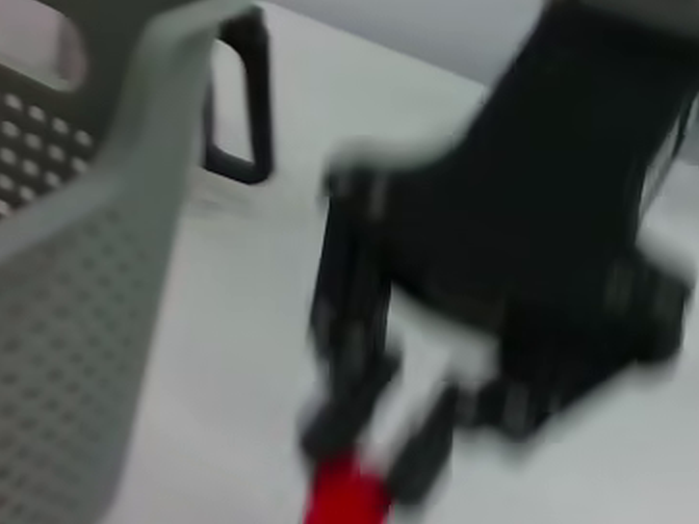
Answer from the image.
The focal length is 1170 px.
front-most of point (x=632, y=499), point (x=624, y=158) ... Point (x=624, y=158).
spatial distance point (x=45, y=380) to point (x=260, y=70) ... 12 inches.
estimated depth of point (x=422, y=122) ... 32 inches.
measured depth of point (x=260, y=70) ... 23 inches.
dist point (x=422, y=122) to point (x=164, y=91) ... 21 inches.
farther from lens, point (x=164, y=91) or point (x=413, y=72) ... Point (x=413, y=72).
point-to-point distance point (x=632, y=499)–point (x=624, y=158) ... 9 inches.
